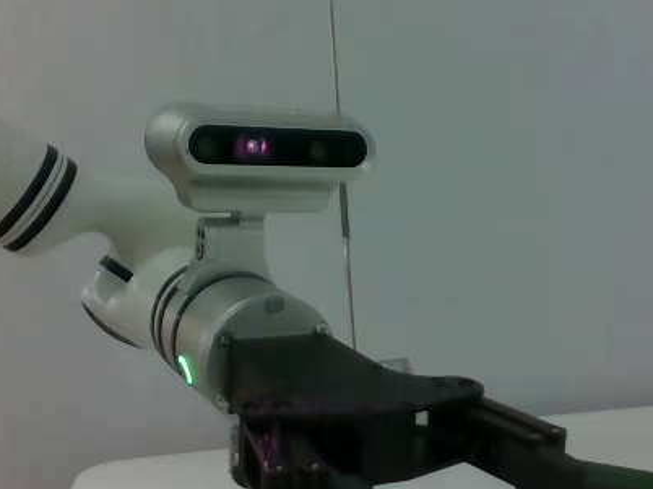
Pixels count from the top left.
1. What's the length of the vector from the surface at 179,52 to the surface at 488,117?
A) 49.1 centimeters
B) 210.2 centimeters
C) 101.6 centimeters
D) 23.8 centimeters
D
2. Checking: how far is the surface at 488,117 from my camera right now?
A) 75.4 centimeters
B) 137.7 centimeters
A
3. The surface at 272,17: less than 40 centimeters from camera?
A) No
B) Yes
A
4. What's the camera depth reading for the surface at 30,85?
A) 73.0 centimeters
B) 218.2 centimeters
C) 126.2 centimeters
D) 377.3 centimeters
A
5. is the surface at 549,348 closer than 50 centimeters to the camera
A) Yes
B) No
B
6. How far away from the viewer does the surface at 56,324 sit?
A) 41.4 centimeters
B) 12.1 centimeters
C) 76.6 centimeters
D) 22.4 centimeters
C
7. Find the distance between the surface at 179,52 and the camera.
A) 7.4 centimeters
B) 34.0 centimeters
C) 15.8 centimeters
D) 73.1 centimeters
D
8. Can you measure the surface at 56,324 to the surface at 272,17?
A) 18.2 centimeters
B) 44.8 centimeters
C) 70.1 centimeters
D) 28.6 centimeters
D
